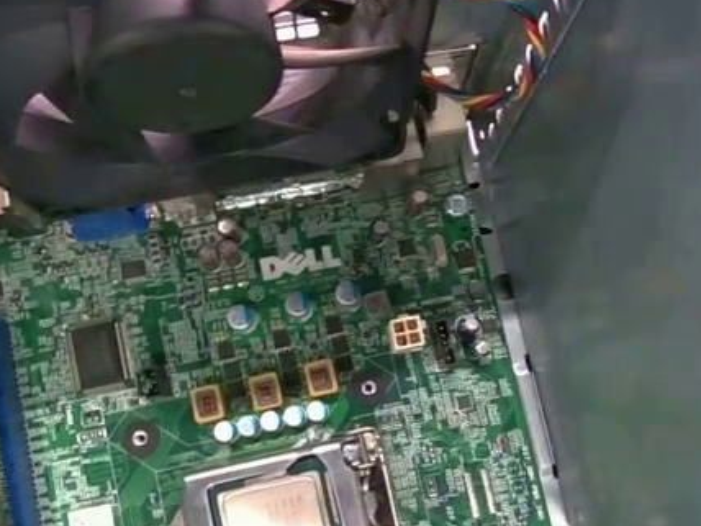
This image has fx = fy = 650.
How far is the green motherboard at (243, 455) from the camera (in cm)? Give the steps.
True span ≈ 16.1 cm
Edge pixels: (19, 486), (522, 417)
Span in pixels = √((522 - 19)² + (486 - 417)²) = 508 px
Depth = focal length · true span / span in pixels = 650 · 16.1 / 508 = 20.6 cm
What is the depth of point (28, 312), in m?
0.208
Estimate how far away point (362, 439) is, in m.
0.211
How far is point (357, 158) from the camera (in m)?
0.170
